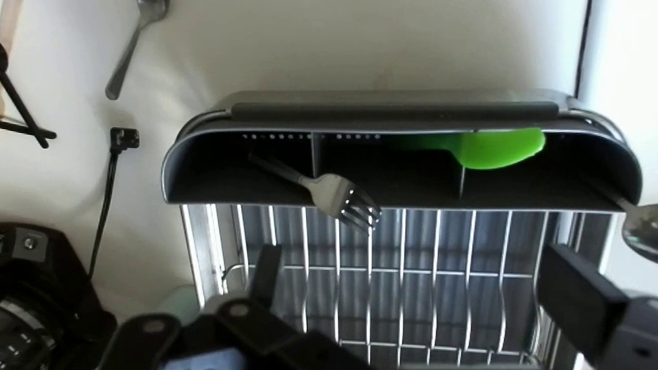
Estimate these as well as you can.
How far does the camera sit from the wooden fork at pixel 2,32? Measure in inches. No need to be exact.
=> 18 inches or so.
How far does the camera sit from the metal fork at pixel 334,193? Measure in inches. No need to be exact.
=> 12 inches or so.
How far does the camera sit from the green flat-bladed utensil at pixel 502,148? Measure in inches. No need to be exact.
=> 12 inches or so.
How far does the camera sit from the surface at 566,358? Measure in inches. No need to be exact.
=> 16 inches or so.
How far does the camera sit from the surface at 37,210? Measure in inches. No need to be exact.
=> 21 inches or so.
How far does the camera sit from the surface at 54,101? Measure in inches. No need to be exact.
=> 19 inches or so.
